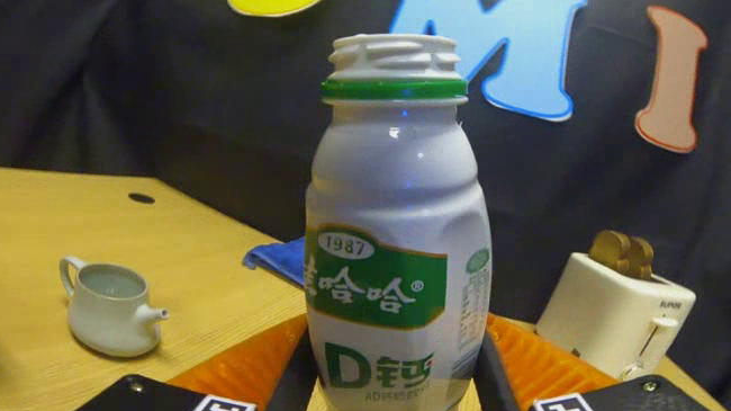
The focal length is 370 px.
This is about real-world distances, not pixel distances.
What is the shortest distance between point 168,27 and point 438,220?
2.915 feet

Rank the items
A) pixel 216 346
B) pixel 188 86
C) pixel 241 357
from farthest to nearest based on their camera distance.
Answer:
pixel 188 86 → pixel 216 346 → pixel 241 357

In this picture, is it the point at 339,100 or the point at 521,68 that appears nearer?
the point at 339,100

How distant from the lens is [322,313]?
102mm

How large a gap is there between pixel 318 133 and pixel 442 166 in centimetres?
54.6

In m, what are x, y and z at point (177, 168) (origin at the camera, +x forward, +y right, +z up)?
(0.707, -0.413, 0.079)

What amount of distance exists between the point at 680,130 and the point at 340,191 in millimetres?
669

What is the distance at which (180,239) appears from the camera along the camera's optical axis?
1.677ft

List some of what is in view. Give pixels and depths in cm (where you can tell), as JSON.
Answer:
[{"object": "white toaster", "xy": [614, 311], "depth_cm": 30.5}, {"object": "white water bottle", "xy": [395, 198]}, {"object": "white teapot", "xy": [108, 305], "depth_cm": 19.5}]

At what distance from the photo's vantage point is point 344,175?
8.7 cm

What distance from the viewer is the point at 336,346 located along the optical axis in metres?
0.104

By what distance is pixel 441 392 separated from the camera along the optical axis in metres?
0.109

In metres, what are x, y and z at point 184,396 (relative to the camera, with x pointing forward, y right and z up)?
(0.075, -0.049, -0.060)

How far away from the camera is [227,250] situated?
0.538m

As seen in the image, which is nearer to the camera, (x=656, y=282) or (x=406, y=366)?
(x=406, y=366)

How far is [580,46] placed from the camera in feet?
1.534

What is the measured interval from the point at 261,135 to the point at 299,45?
0.205 m

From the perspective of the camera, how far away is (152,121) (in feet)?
2.263
